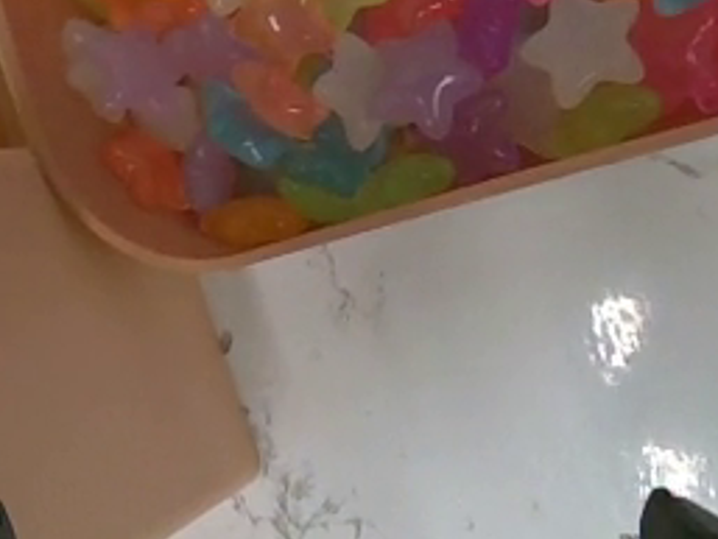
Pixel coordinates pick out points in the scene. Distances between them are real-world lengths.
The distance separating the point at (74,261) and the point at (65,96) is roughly 3.4cm.
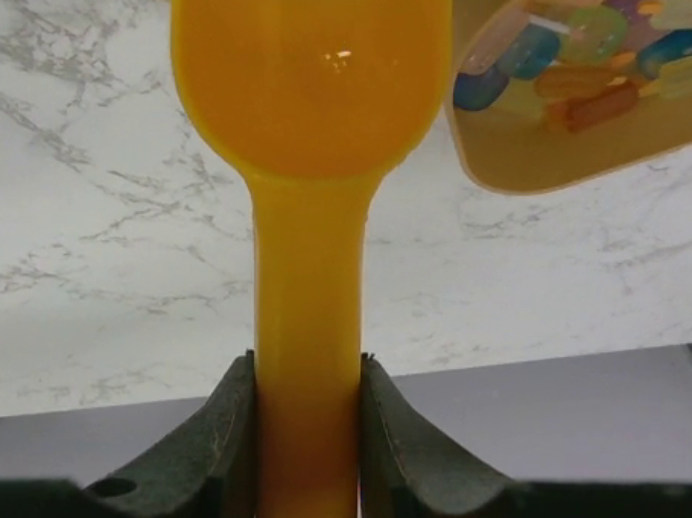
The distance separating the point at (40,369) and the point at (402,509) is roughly 40.5cm.
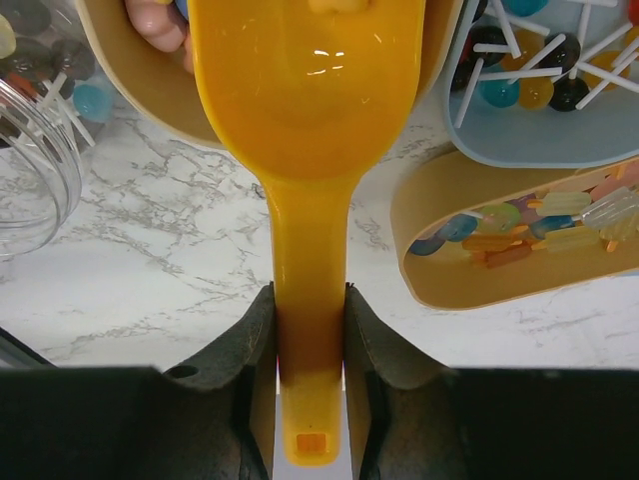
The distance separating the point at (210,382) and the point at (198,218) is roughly 17.8cm.
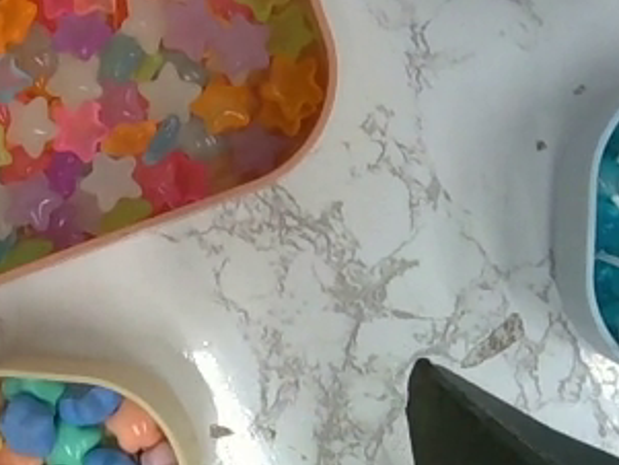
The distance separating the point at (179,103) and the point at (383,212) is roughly 8.3cm.
